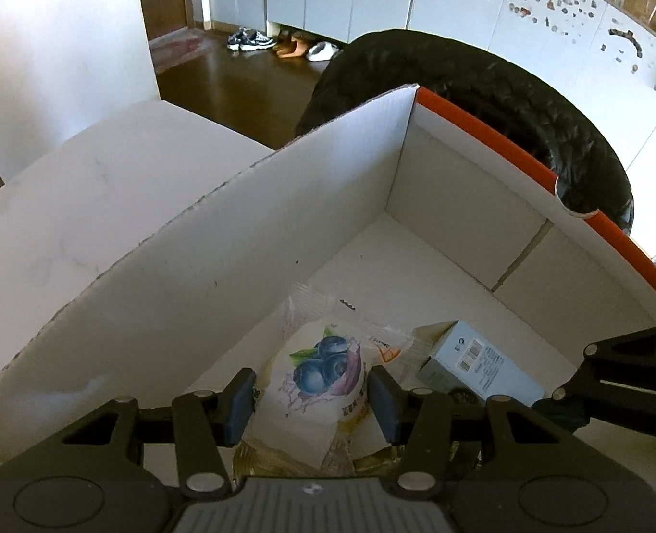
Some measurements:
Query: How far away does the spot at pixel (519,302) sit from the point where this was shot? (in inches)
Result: I'd say 8.8in.
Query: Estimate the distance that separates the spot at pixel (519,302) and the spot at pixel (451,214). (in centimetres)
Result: Just about 7.8cm.
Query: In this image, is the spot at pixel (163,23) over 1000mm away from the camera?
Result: yes
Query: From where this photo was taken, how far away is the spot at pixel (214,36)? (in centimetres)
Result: Close to 221.6cm.
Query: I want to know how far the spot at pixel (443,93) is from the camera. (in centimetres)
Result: About 41.6cm.
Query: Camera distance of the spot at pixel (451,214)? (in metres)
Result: About 0.225m.
